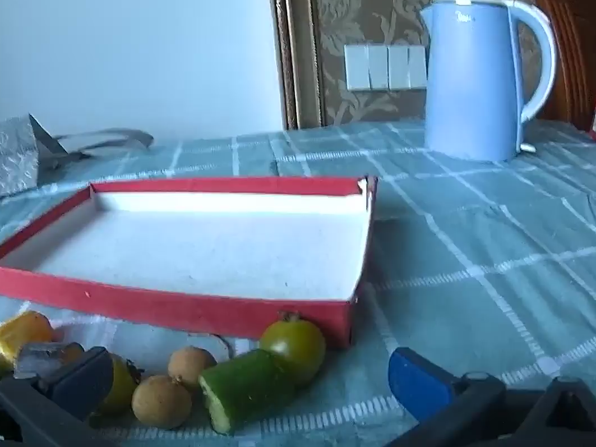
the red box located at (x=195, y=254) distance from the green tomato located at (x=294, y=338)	16.7 cm
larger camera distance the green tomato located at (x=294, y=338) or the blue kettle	the blue kettle
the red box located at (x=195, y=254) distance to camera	35.5 cm
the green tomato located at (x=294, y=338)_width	3.4 cm
